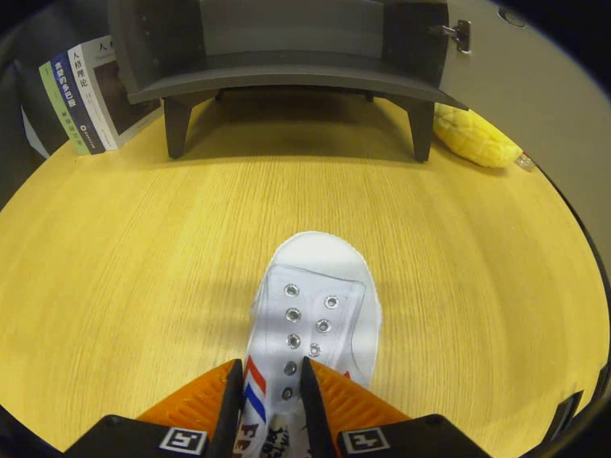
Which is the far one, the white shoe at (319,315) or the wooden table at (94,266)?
The wooden table.

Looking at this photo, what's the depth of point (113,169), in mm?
300mm.

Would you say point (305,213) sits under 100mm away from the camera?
No.

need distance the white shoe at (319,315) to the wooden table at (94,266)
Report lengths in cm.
22.8cm.

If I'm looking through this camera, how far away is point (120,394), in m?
0.125m.

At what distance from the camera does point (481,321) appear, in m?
0.174m.

